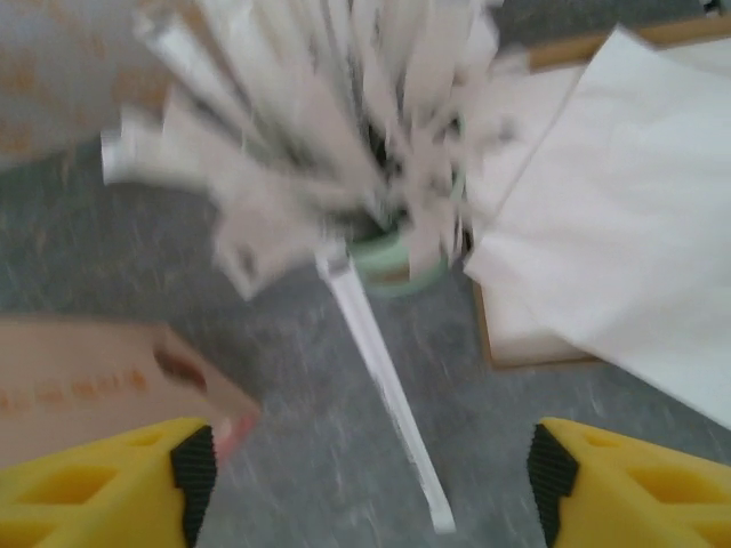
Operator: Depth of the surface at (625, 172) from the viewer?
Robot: 28.9 cm
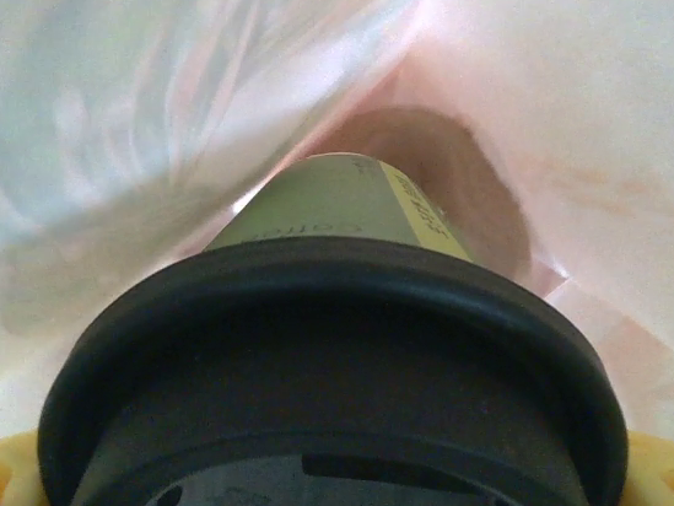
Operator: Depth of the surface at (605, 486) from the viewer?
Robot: 6.9 cm
